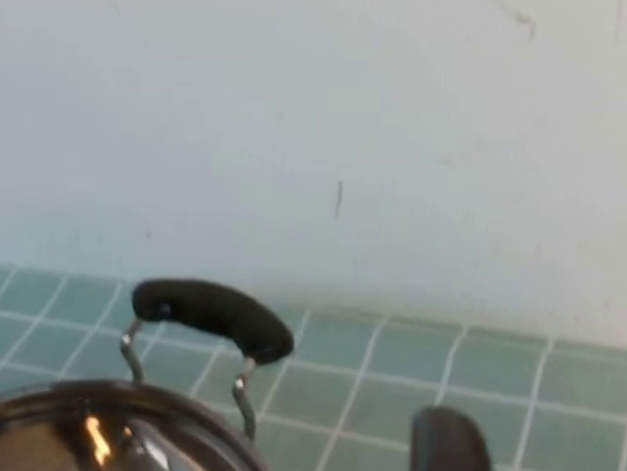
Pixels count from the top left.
farther from lens, the spot at pixel (52,453) or the spot at pixel (152,162): The spot at pixel (152,162).
distance camera to the spot at pixel (432,227): 53.5 cm.
closest to lens, the spot at pixel (557,162) or the spot at pixel (313,367): The spot at pixel (557,162).
true distance the spot at pixel (313,367) to the spot at pixel (181,385): 8.1 cm.
the spot at pixel (181,385) z-depth: 55.6 cm.
the spot at pixel (126,429) distance from lens: 42.0 cm.
Euclidean the spot at pixel (152,162)–the spot at pixel (52,453): 18.8 cm.
